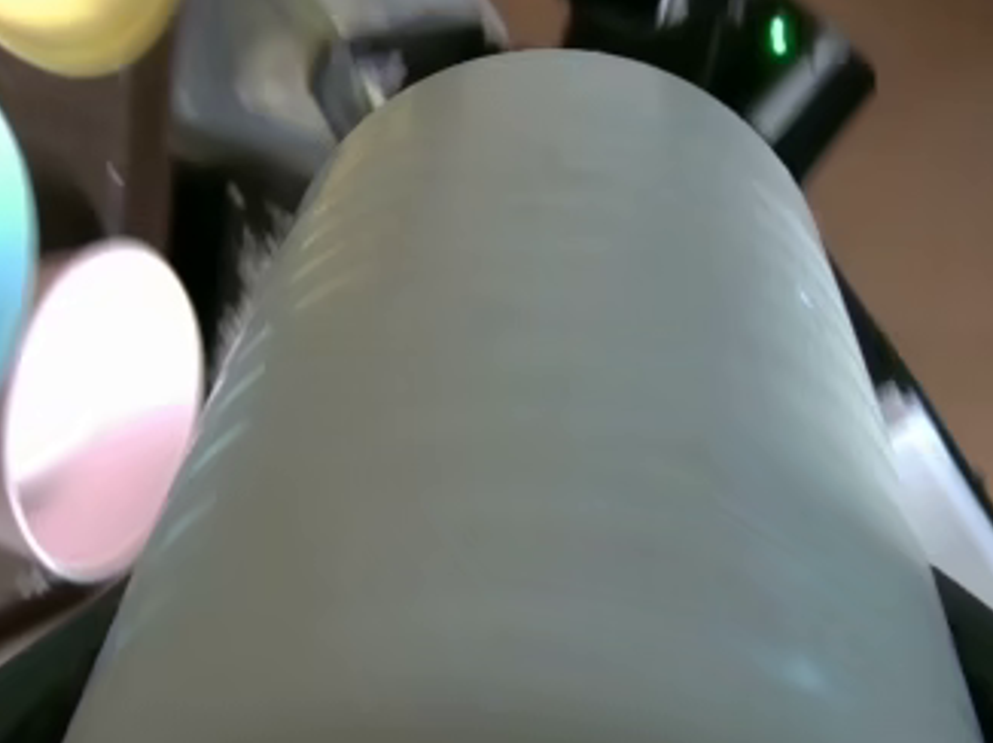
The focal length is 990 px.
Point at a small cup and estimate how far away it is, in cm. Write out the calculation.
Position in the image: (53, 482)
Edges: (14, 548), (169, 272)
Apparent span = sqrt((169 - 14)^2 + (548 - 272)^2) = 317 px
Actual span ≈ 11.9 cm
Distance from the camera = focal length * actual span / apparent span = 990 * 11.9 / 317 = 37.2 cm
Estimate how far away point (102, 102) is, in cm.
41.8
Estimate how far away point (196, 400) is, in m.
0.421
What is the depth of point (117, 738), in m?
0.060
